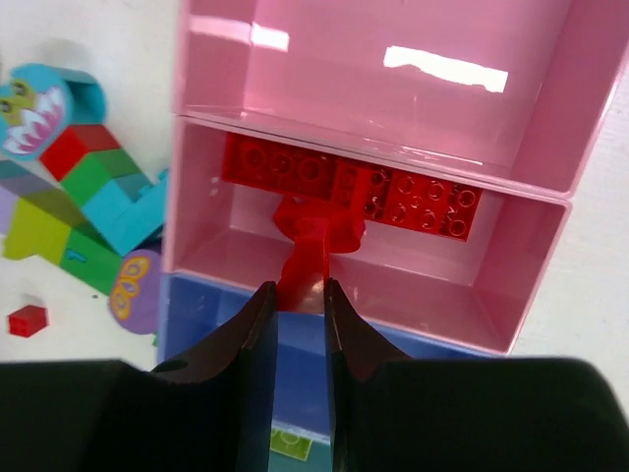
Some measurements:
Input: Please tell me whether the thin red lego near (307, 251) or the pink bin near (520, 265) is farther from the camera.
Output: pink bin
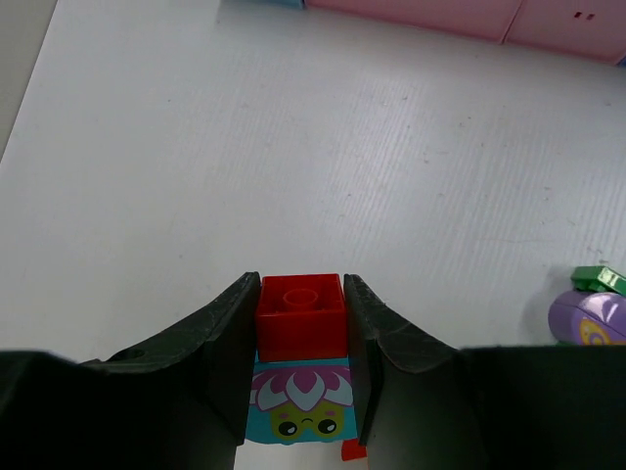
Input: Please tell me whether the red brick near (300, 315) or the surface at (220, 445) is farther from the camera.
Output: red brick near (300, 315)
